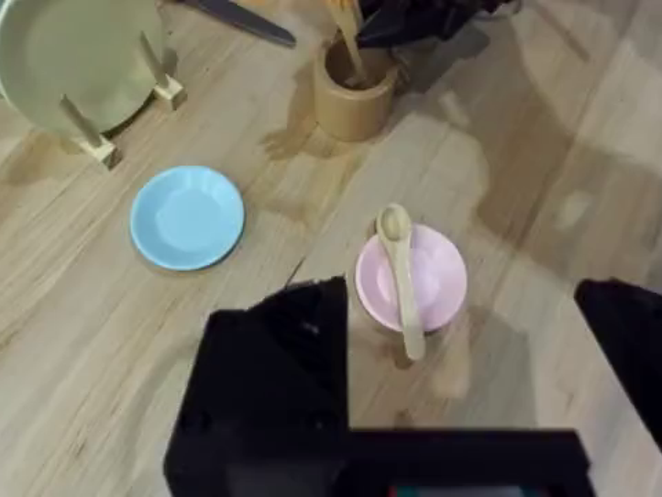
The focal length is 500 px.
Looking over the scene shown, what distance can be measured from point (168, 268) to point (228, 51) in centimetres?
18.6

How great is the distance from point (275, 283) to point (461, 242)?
0.461 feet

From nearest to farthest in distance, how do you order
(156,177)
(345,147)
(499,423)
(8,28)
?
(8,28) → (499,423) → (156,177) → (345,147)

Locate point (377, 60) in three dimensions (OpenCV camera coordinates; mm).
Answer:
(33, -133, 357)

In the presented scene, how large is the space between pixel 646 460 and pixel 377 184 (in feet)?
0.871

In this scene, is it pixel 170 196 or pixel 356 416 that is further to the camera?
pixel 170 196

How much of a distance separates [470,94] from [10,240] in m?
0.364

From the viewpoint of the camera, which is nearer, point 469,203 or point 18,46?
point 18,46

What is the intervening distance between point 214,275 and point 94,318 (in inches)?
3.30

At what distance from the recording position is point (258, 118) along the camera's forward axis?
1.304ft

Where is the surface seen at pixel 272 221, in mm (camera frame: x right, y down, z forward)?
(-43, -20, 372)

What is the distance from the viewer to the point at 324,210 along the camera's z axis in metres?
0.375

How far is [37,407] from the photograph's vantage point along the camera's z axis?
1.077ft

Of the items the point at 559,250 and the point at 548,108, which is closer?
the point at 559,250

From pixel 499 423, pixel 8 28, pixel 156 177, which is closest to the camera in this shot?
pixel 8 28

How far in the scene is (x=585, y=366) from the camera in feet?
1.134

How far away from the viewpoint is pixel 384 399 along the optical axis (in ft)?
1.100

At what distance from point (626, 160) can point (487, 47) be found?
0.148 meters

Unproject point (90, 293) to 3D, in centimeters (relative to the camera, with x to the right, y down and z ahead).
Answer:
(-16.5, 3.1, 35.1)

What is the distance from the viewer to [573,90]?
41.5 centimetres

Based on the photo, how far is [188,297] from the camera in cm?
35.3

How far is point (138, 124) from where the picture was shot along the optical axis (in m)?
0.392

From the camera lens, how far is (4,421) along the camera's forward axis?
1.068 ft
